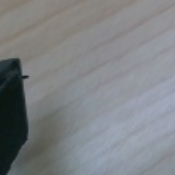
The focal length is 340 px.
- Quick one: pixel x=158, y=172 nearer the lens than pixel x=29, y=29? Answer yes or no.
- yes
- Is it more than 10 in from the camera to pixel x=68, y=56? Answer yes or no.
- no
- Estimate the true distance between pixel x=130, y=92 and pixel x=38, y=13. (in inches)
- 1.8 in
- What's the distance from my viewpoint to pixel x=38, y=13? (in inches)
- 5.1 in
